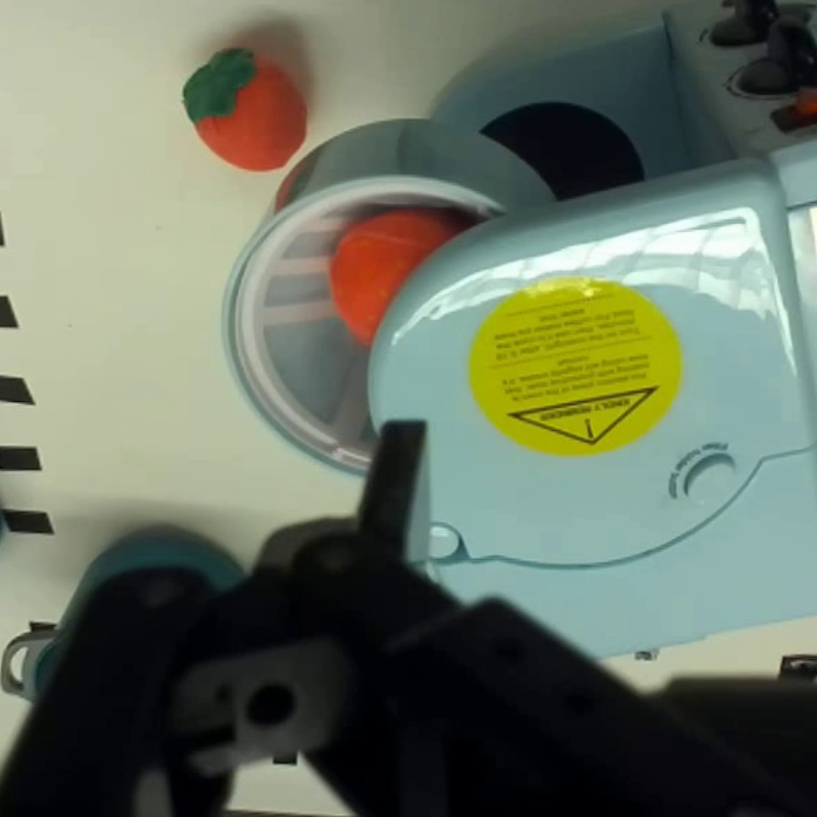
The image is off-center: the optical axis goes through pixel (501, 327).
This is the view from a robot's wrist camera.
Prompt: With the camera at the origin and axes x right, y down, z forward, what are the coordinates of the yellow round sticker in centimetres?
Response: (2.4, 0.6, 30.3)

